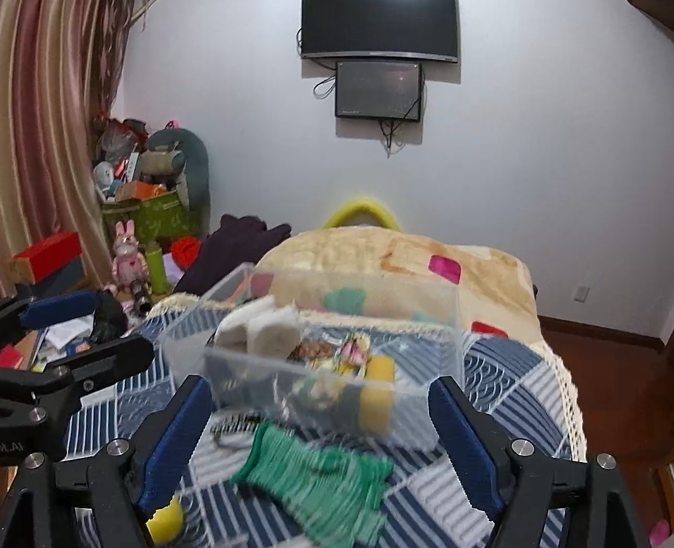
> Distance of point column 444, row 512 from the lens?
0.6 feet
> Checking: how far is point column 133, row 81 from my camera right now?
5.1 feet
> For the log: distance between point column 78, row 200 and point column 542, row 445?
6.6 feet
> So how far away from us is point column 78, row 200 in this picture?
4.3 feet
> Tell me the distance from the camera to point column 374, row 439.
0.8 feet
